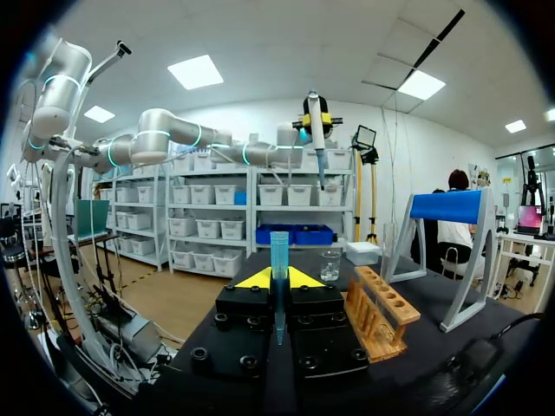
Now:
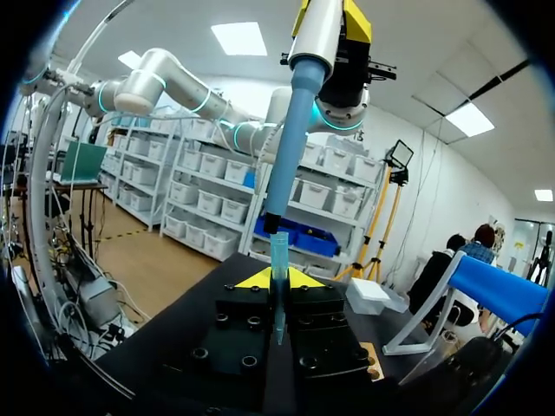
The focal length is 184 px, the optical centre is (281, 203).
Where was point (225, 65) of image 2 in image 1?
[188, 99]
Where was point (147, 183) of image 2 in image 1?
[145, 227]
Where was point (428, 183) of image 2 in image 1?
[399, 153]
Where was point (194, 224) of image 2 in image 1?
[200, 252]
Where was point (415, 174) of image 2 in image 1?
[385, 149]
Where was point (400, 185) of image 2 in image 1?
[373, 164]
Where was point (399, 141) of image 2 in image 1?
[360, 126]
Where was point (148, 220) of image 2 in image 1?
[156, 261]
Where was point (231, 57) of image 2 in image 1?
[191, 91]
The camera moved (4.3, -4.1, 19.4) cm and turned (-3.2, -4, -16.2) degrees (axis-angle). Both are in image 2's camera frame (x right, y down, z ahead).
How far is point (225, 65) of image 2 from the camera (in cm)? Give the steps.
In image 1: (188, 99)
Lens distortion: too large to triangulate
Depth by eye ≈ 212.0 cm
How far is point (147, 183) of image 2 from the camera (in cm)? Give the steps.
In image 1: (145, 227)
Lens distortion: too large to triangulate
Depth by eye ≈ 231.2 cm
